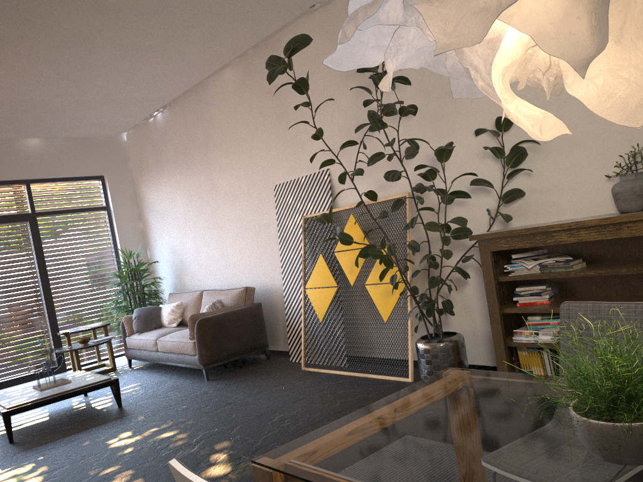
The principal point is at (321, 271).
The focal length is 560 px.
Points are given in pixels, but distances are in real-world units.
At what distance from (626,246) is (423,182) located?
5.66 feet

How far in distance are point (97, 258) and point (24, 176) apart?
160cm

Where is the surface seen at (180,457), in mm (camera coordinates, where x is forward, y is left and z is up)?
(3839, 973, -1287)

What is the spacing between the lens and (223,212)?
728cm

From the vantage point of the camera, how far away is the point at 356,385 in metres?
4.92

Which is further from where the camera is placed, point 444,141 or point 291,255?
point 291,255

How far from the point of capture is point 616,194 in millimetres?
3404

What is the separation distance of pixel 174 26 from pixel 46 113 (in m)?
2.81

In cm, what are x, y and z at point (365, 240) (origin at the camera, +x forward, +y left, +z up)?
(524, -42, 29)

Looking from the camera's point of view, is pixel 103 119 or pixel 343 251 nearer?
pixel 343 251

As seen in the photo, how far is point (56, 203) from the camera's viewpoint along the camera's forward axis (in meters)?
8.51

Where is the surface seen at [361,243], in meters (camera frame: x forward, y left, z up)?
(4.87, -0.35, 0.25)

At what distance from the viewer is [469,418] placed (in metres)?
1.69

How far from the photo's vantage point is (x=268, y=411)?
4.58 metres

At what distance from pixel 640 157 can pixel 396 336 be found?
2318mm

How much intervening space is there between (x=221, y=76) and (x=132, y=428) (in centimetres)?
428

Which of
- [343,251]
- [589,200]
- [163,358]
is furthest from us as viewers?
[163,358]

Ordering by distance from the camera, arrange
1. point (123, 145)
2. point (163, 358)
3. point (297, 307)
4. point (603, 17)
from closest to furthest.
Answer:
point (603, 17) → point (297, 307) → point (163, 358) → point (123, 145)

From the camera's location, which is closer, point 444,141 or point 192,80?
point 444,141

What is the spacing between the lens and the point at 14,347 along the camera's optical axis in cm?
802

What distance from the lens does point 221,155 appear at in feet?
23.3

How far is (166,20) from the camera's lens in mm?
4829

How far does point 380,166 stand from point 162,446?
303 centimetres
